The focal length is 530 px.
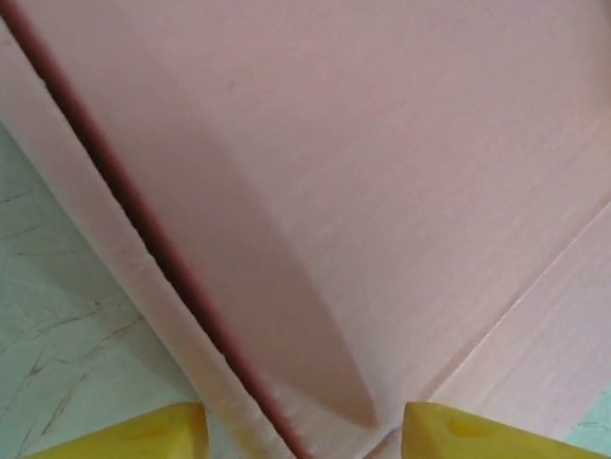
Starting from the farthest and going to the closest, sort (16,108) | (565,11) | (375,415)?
1. (565,11)
2. (375,415)
3. (16,108)

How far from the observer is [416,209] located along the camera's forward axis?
0.313 feet

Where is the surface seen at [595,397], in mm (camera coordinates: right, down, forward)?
(67, 39, 122)

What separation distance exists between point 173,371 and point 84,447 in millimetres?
42

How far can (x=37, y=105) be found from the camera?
6.7 cm

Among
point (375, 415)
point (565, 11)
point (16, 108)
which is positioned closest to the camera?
point (16, 108)

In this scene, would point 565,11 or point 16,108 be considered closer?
point 16,108

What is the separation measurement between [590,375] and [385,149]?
0.075m

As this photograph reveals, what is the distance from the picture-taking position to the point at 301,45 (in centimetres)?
8.2

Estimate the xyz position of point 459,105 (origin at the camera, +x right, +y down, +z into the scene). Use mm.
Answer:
(29, -23, 99)

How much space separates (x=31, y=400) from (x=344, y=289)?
65mm

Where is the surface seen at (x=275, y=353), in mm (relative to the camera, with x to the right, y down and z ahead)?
(-5, 19, 83)

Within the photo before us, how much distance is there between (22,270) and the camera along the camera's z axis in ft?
0.324

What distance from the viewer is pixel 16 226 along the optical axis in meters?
0.098

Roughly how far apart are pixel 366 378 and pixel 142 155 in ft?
0.169

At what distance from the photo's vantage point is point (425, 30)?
0.095m

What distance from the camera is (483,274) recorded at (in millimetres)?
103

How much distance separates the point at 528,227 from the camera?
0.109 m

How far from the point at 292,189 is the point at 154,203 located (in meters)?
0.021

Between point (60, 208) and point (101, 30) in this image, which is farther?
point (60, 208)

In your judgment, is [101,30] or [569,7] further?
[569,7]

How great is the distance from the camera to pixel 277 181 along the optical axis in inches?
3.23
